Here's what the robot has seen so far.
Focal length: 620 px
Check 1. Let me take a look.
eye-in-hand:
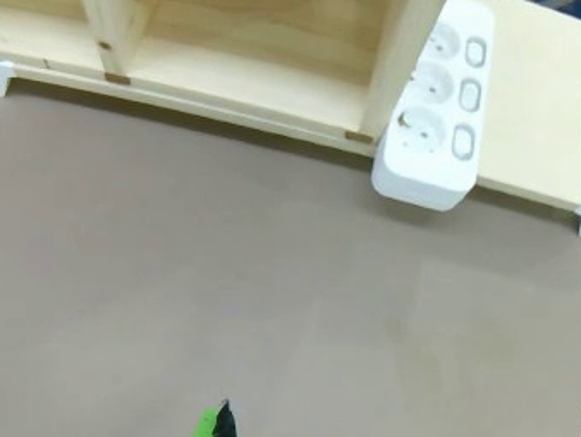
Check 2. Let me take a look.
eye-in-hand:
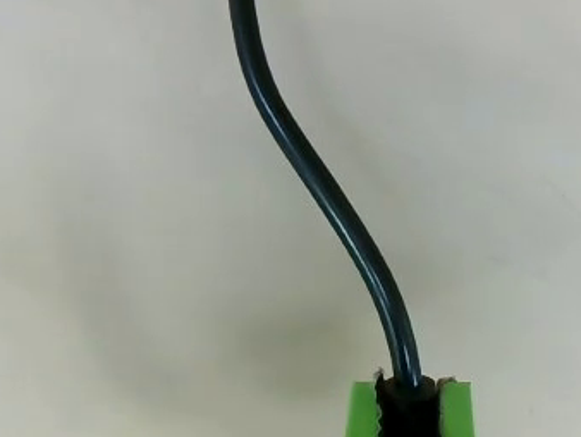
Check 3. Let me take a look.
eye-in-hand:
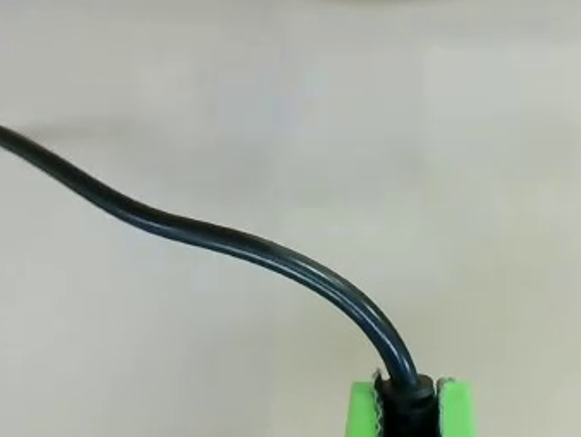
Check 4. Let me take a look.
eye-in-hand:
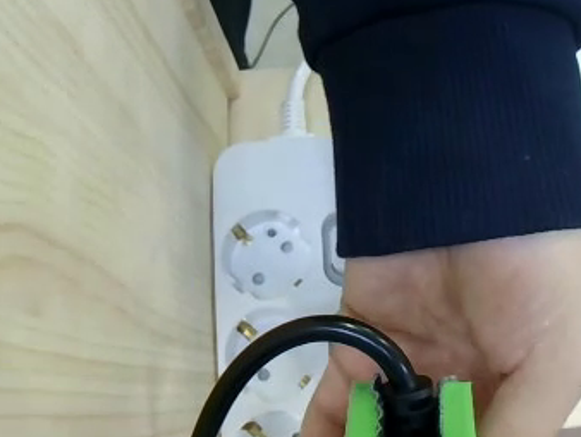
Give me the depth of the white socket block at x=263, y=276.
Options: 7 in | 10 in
10 in
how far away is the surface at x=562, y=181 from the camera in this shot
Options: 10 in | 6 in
6 in
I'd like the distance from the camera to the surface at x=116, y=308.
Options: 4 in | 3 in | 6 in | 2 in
6 in
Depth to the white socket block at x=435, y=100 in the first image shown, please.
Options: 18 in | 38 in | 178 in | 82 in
18 in
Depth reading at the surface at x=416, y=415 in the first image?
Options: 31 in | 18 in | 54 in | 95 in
18 in
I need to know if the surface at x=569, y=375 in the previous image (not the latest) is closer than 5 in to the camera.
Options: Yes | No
No
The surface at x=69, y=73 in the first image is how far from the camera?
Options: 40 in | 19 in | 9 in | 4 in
19 in
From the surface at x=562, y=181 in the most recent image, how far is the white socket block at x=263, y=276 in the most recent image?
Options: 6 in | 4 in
6 in
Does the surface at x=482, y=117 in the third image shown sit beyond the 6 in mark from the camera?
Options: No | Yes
Yes
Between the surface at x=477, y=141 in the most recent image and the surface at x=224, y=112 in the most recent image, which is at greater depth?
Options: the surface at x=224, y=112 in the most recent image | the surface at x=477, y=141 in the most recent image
the surface at x=224, y=112 in the most recent image
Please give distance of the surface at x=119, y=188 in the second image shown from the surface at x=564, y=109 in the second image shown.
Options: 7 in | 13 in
7 in
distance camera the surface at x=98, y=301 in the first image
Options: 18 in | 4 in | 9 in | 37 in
18 in
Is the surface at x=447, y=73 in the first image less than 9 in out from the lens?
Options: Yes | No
No
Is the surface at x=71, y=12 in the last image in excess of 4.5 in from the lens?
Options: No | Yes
Yes
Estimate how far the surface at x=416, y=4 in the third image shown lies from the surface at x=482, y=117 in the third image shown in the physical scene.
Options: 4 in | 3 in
3 in
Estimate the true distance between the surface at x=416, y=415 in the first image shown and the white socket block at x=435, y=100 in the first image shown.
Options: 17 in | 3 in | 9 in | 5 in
9 in
